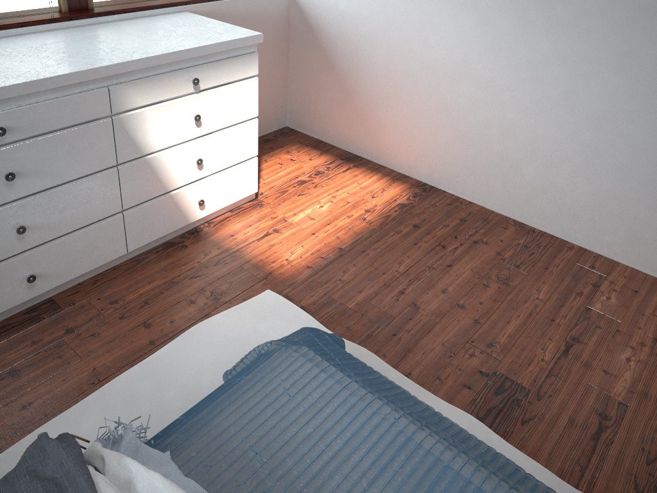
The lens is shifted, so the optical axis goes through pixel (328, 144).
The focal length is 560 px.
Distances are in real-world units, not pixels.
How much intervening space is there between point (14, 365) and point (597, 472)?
6.13ft

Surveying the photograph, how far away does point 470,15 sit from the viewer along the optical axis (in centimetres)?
273

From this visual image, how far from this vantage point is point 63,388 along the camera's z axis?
1803mm

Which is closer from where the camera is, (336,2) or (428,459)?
(428,459)

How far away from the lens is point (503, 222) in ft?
9.41

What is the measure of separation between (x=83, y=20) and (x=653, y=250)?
2748 millimetres

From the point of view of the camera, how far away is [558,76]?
2.54m

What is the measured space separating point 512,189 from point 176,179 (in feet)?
5.45

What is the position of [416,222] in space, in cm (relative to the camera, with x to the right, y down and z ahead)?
(44, 39, 282)

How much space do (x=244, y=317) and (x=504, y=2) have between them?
1808 millimetres

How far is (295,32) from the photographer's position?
11.6ft

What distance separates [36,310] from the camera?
211 centimetres

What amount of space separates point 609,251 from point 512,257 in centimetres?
46

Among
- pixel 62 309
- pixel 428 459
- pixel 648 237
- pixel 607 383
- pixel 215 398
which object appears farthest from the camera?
pixel 648 237

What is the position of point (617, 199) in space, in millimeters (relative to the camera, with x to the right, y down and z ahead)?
(1307, 249, 2531)

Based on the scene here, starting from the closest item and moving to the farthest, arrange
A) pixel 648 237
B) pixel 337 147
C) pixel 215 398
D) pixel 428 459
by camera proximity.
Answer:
pixel 428 459 → pixel 215 398 → pixel 648 237 → pixel 337 147

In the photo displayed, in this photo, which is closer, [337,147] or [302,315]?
[302,315]

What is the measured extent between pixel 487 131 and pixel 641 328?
1109mm

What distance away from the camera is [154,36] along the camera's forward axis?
2.42m

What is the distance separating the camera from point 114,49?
2.20m

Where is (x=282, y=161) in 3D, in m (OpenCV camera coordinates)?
(-0.27, 0.10, 3.35)

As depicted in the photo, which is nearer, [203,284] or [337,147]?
[203,284]

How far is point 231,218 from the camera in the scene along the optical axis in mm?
2758
